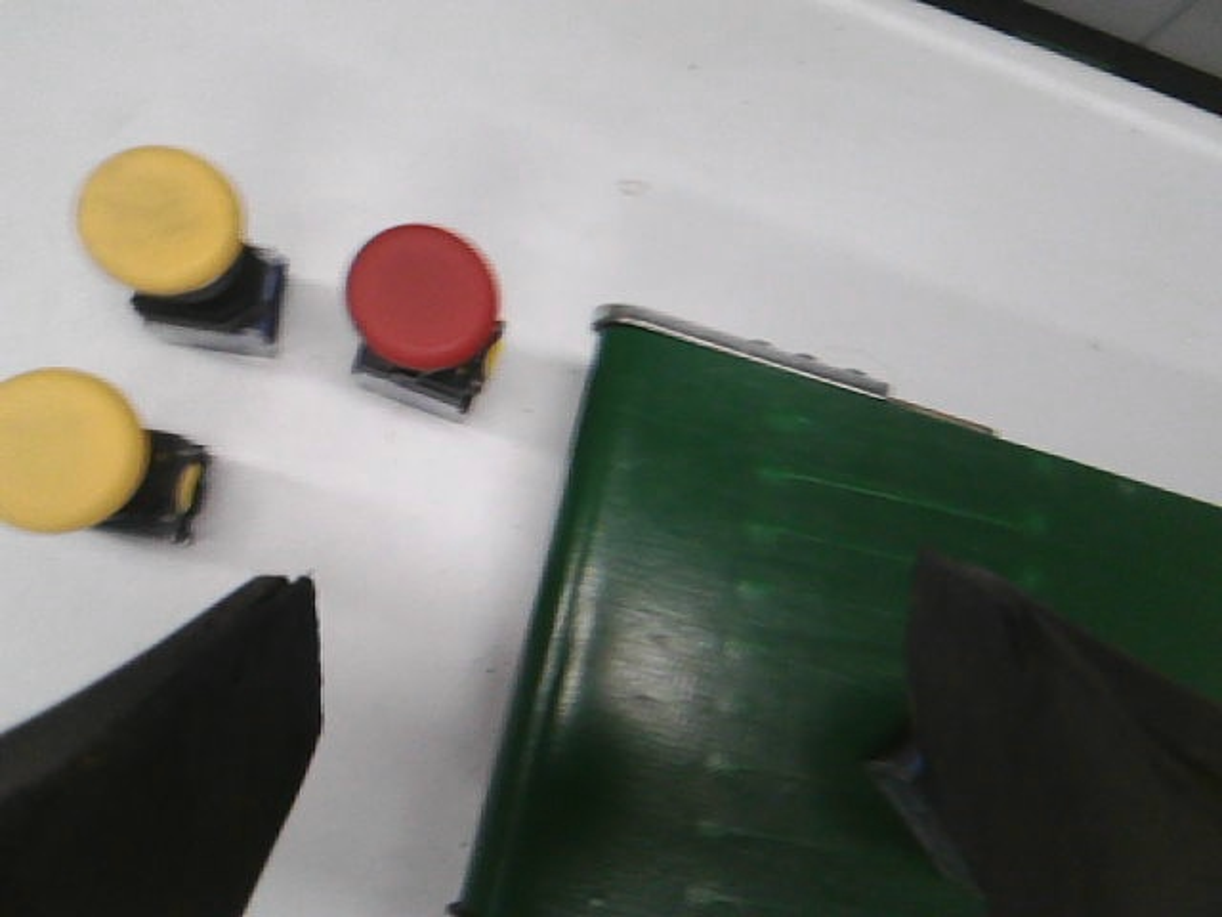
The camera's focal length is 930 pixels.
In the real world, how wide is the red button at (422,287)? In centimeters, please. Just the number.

3.7

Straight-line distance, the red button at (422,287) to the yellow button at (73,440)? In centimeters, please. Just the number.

8.7

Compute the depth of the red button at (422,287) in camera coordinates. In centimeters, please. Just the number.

23.9

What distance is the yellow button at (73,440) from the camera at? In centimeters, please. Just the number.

21.3

